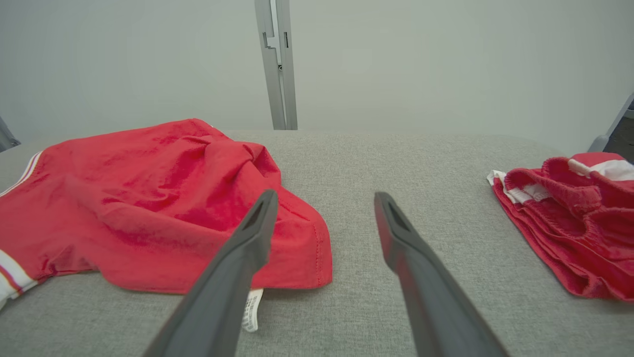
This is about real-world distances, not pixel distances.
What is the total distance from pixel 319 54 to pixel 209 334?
2.244 feet

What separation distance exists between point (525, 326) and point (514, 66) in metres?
0.71

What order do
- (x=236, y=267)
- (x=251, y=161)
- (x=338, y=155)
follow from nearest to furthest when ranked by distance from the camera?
(x=236, y=267)
(x=251, y=161)
(x=338, y=155)

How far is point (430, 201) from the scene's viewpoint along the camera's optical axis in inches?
10.35

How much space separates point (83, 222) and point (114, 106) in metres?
0.71

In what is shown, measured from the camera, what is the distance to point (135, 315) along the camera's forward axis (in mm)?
177

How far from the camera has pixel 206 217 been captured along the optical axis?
0.22 m

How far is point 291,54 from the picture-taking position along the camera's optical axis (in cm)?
64.1

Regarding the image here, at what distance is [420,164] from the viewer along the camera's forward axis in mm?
326

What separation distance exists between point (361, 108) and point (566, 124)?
613 mm

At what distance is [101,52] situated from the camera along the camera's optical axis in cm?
65.6

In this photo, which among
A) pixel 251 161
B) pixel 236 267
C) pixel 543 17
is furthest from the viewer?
pixel 543 17

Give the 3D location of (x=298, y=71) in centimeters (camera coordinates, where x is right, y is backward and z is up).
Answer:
(-5.1, -66.3, 28.8)

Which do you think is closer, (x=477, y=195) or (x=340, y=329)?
(x=340, y=329)

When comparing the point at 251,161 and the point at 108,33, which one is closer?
the point at 251,161

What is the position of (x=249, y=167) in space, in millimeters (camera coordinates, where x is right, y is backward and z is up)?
(-66, -242, 10)

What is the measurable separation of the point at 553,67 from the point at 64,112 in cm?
146.3

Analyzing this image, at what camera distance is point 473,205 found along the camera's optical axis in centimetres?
25.8

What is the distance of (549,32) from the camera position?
22.65 inches

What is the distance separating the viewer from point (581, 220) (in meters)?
0.20

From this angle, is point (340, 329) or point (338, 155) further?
point (338, 155)

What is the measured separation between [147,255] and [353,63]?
2.042ft

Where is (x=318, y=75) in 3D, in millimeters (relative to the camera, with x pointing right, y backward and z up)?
(3, -667, 278)
